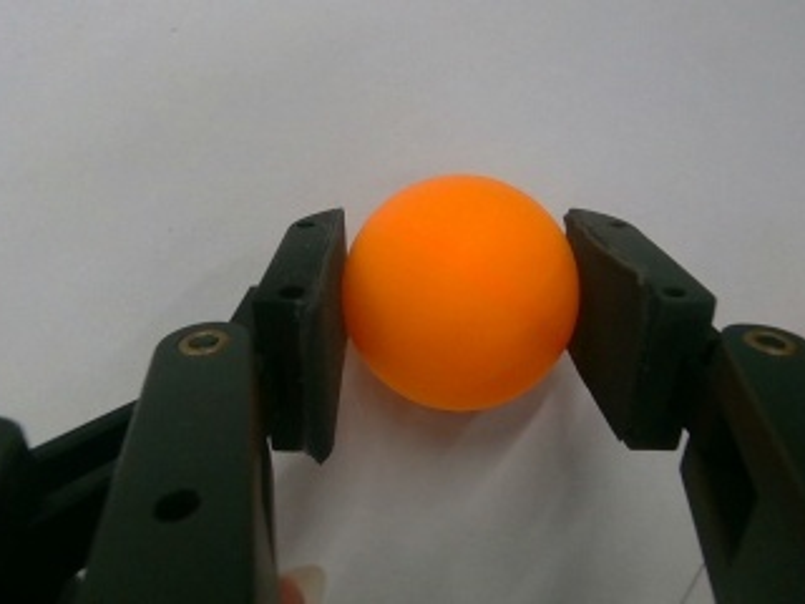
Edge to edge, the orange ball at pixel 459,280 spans four centimetres.
